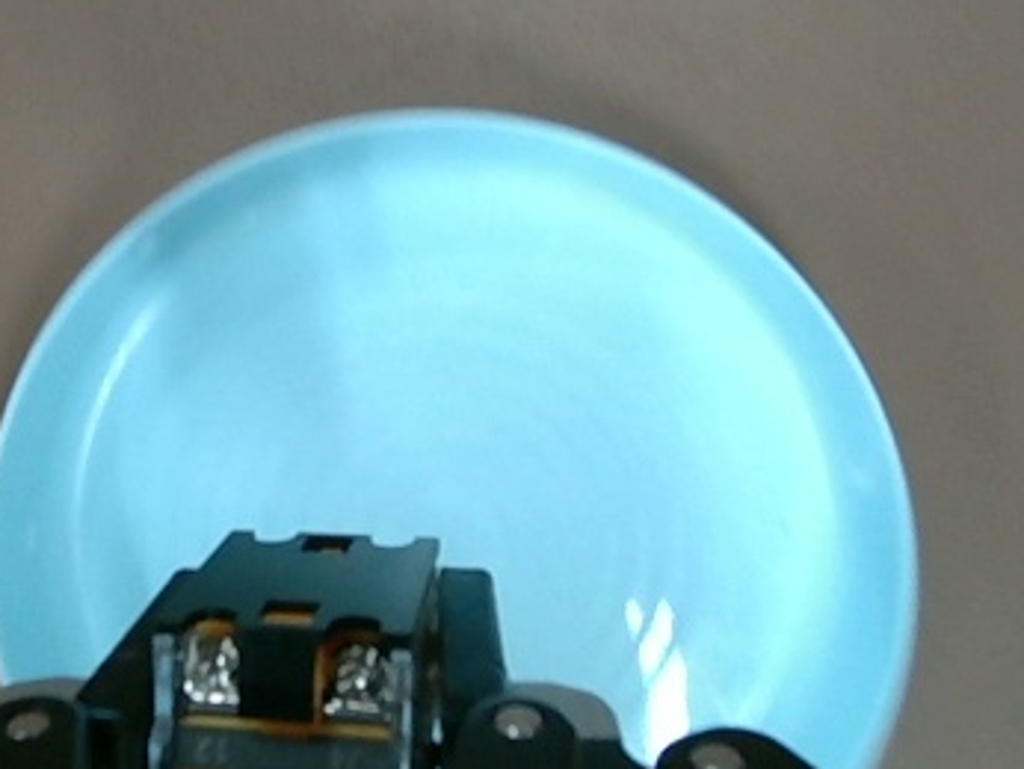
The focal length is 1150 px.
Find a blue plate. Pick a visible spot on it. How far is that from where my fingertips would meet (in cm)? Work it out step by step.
Where the fingertips would meet: pixel (322, 673), depth: about 16.4 cm
Blue plate: pixel (480, 332), depth: about 23.9 cm
Forward = object depth - fingertip depth = 23.9 - 16.4 = 7.5 cm
Right of the fingertips: about 2.8 cm
Down from the fingertips: about -4.3 cm
Distance = sqrt(forward^2 + right^2 + down^2) = sqrt(7.5^2 + 2.8^2 + (-4.3)^2) = 9.1 cm
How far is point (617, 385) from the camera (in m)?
0.239
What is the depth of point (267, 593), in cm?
13.6
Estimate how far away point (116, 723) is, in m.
0.119
